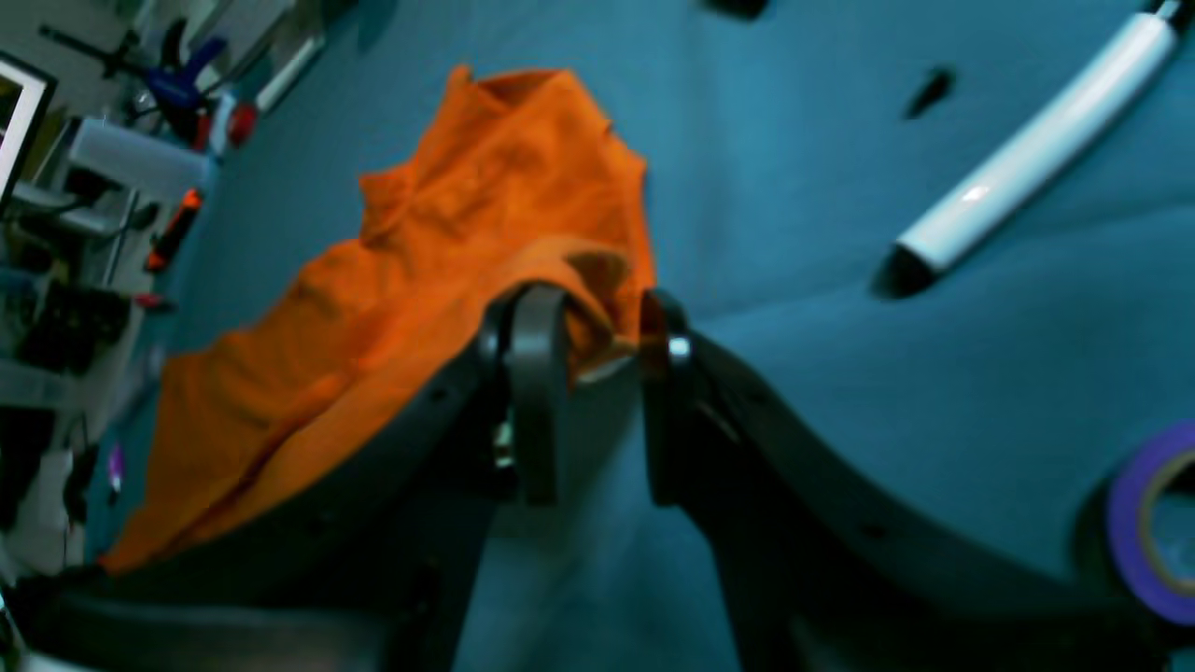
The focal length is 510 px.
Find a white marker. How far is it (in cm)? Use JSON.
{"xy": [1036, 150], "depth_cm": 15.1}
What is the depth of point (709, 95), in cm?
23.4
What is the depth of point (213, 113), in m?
0.644
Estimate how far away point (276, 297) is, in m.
0.443
